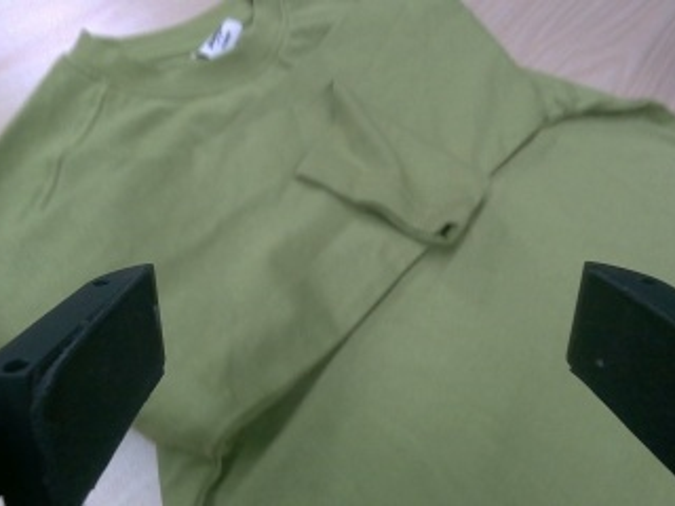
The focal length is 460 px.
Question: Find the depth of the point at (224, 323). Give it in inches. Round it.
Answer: 8

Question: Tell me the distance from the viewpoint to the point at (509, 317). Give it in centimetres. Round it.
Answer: 22

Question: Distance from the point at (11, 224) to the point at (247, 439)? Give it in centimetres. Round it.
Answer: 15

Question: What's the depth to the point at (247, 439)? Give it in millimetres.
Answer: 176

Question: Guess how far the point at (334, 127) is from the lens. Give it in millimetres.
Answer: 268

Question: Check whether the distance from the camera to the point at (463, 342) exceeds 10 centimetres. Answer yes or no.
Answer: Yes.

